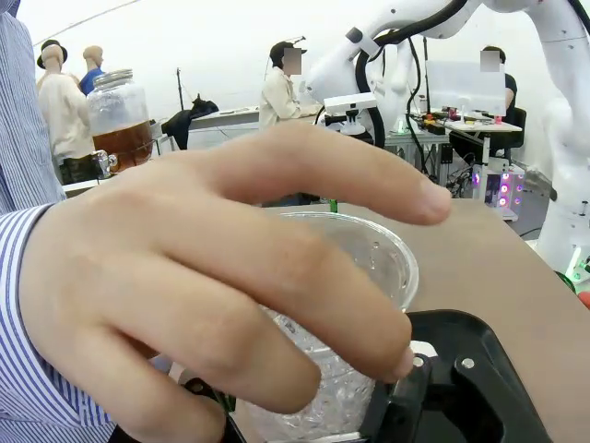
Estimate the true distance between the spot at pixel [53, 102] and the spot at pixel [506, 120]. Roughly is fine.
=> Around 342 centimetres
Say how far the spot at pixel [194, 132] is from the spot at pixel [90, 168]. Roughly is fine.
=> Around 202 centimetres
camera to the spot at pixel [517, 255] distance pls
Roughly is fine.
=> Around 52 centimetres
What's the straight distance from the spot at pixel [517, 255] over to the spot at pixel [246, 53]? Roughly is fine.
=> Around 359 centimetres
Need depth of the spot at pixel [477, 156] from the camera. Roughly is fine.
=> Around 246 centimetres
Nearer to camera: the spot at pixel [90, 168], or the spot at pixel [506, 120]?
=> The spot at pixel [90, 168]
what depth is the spot at pixel [53, 102] at
Roughly is fine.
=> Around 142 centimetres
